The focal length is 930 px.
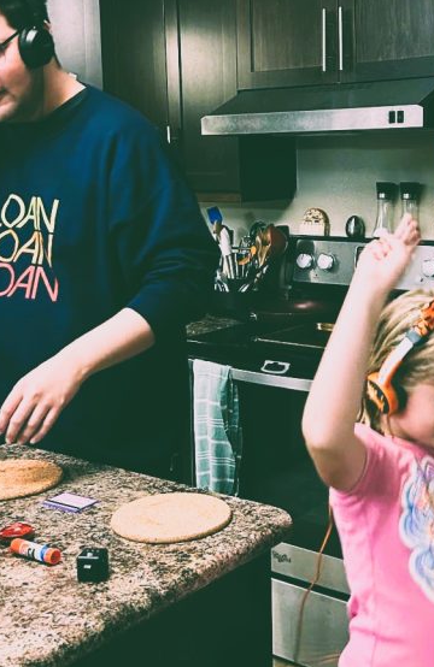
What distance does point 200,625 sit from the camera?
4.34ft

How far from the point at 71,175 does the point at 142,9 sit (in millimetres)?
2106

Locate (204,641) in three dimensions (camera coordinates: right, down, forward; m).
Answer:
(-0.02, 0.43, 1.33)

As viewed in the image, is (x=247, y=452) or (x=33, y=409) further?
(x=247, y=452)

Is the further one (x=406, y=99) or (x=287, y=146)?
(x=287, y=146)

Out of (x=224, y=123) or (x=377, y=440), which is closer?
(x=377, y=440)

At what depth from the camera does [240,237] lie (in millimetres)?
3762

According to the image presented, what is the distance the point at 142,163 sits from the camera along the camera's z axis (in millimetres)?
1623

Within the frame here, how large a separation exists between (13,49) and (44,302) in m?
0.44

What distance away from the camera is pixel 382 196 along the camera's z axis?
3.24 m

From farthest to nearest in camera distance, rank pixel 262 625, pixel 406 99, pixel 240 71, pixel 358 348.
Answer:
pixel 240 71, pixel 406 99, pixel 262 625, pixel 358 348

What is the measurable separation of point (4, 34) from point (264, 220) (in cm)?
222

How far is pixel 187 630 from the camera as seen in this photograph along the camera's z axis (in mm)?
1299

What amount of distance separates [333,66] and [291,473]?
131 centimetres

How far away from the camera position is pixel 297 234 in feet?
11.7

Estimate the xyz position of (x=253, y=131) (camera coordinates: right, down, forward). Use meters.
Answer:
(0.12, -0.67, 3.07)

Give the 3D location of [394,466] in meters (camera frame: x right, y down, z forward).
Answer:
(0.25, 0.18, 1.30)

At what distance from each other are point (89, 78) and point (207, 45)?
608mm

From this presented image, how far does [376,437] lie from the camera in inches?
51.8

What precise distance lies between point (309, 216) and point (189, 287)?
76.8 inches

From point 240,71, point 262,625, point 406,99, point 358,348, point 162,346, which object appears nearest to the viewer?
point 358,348

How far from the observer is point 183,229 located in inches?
63.6

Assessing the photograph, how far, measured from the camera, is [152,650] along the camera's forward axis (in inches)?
49.0
